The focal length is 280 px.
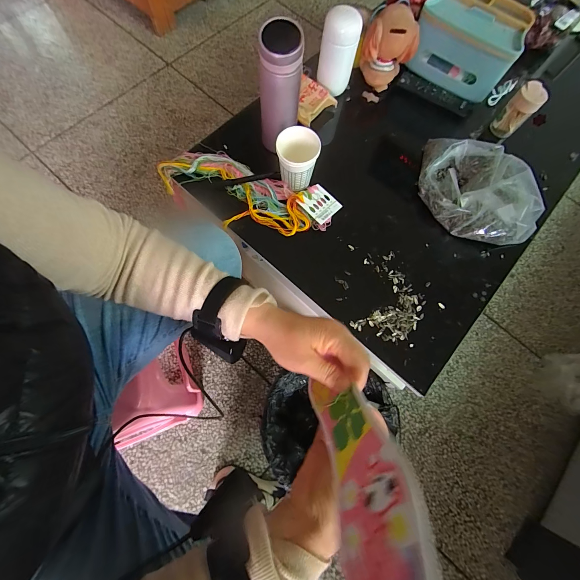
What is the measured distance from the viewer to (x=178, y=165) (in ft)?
1.680

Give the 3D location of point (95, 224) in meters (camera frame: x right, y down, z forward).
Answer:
(-0.182, -0.061, 0.259)

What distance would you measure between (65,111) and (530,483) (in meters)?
1.892

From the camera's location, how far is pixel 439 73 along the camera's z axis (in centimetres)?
58.0

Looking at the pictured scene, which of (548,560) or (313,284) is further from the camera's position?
(548,560)

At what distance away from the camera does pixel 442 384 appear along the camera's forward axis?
2.607 ft

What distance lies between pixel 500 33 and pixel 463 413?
87.5cm

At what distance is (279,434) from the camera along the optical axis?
0.529 metres

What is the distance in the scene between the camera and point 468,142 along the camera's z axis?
1.697 ft

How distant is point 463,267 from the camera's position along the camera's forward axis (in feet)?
1.639

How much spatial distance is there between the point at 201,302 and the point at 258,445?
0.577 metres

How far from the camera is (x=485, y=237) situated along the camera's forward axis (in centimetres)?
49.1

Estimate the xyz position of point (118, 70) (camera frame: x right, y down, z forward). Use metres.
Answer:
(-0.663, -0.849, 1.071)

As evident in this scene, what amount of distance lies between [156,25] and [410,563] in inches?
68.93

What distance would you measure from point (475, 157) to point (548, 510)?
2.828 ft

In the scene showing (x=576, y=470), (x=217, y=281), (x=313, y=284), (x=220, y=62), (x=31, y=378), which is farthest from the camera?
(x=220, y=62)

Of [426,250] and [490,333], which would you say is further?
[490,333]

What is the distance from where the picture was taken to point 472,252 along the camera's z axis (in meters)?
0.509

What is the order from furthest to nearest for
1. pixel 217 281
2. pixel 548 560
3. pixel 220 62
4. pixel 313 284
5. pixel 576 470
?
pixel 220 62 → pixel 576 470 → pixel 548 560 → pixel 313 284 → pixel 217 281

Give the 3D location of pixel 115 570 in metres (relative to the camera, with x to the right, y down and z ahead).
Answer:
(-0.183, 0.294, 0.289)

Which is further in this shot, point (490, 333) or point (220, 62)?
point (220, 62)

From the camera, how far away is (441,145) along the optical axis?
531mm

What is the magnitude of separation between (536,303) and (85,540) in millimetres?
1185
